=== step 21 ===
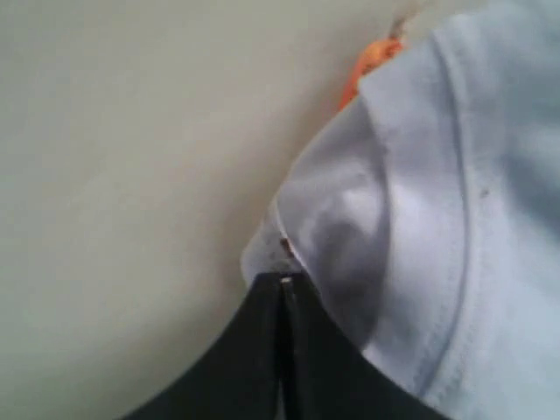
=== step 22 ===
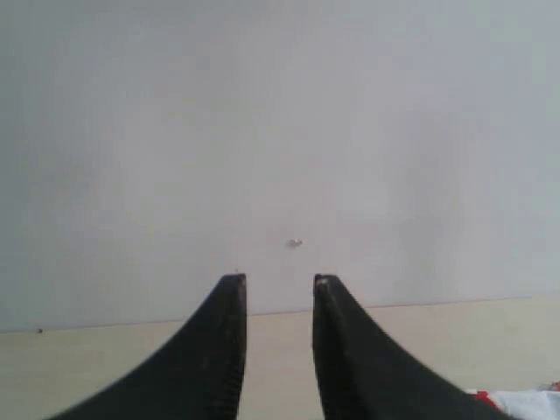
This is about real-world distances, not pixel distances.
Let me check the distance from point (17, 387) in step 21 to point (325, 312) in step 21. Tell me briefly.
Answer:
Best guess: 13.8 cm.
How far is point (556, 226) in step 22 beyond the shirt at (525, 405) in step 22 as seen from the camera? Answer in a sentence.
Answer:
My estimate is 27.3 cm.
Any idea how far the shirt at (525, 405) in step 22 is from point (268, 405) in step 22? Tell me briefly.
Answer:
approx 28.5 cm
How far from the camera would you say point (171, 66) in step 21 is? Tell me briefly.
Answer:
Roughly 16.7 cm.
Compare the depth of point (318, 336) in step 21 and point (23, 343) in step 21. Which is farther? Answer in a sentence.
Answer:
Point (23, 343) in step 21 is the farther one.
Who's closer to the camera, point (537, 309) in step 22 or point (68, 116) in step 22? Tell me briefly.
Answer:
Looks like point (68, 116) in step 22.
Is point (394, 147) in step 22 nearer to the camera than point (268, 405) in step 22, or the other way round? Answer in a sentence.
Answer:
Point (268, 405) in step 22 is nearer the lens.
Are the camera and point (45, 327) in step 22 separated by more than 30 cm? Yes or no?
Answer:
Yes
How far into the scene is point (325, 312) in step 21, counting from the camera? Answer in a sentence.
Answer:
Its depth is about 9.3 cm.
